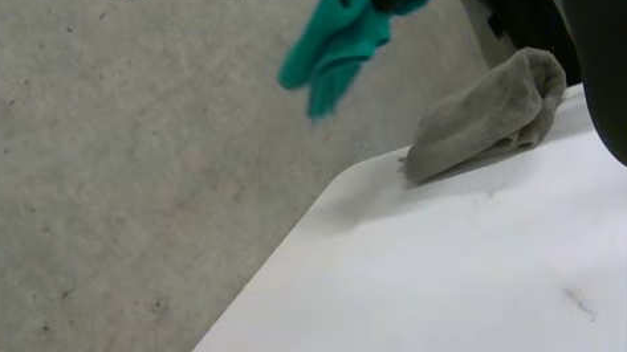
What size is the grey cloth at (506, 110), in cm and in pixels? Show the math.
Physical size ≈ 24.5 cm
Opposite edges: (405, 175), (564, 74)
Apparent size = √((564 − 405)² + (175 − 74)²) = 188 px
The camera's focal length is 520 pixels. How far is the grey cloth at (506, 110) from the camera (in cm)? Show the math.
Depth = focal length × physical size ÷ apparent size = 520 × 24.5 ÷ 188 = 67.8 cm
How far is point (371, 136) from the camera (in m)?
1.13
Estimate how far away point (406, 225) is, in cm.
64.3
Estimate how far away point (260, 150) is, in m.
0.89
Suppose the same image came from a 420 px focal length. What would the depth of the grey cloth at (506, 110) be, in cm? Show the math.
Depth = focal length × physical size ÷ apparent size = 420 × 24.5 ÷ 188 = 54.7 cm
